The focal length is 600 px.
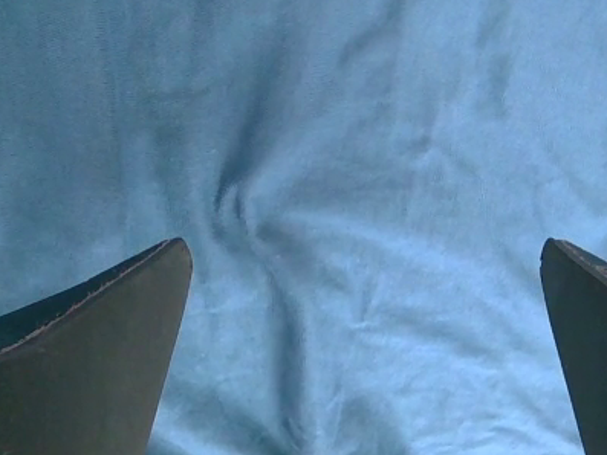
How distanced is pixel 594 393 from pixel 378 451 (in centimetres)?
15.1

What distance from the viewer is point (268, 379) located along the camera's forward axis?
21.3 cm

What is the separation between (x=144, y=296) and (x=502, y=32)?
0.429ft

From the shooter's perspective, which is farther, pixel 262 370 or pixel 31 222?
pixel 262 370

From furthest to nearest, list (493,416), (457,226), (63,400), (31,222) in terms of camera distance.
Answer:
(493,416) > (457,226) > (31,222) > (63,400)

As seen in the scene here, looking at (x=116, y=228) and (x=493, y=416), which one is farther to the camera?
(x=493, y=416)

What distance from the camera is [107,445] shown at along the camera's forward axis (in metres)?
0.11

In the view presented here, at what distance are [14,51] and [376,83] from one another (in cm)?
9.4

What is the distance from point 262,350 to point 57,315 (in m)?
0.11

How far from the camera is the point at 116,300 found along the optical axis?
0.11m

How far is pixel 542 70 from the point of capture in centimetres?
18.8

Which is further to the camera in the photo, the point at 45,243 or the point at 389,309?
the point at 389,309

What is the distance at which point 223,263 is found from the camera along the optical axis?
187mm

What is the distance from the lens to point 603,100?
0.656ft

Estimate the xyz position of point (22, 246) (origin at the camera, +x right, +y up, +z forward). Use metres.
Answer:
(-0.075, -0.005, 0.166)

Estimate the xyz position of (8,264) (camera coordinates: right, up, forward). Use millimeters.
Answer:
(-79, -10, 167)

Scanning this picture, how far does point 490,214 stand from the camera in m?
0.21

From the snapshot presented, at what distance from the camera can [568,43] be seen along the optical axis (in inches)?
7.31

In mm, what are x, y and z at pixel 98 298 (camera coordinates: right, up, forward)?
(-36, -12, 108)

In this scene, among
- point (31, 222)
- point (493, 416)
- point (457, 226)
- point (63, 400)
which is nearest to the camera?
point (63, 400)

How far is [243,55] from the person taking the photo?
0.16 meters

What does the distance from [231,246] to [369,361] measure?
7.4 cm
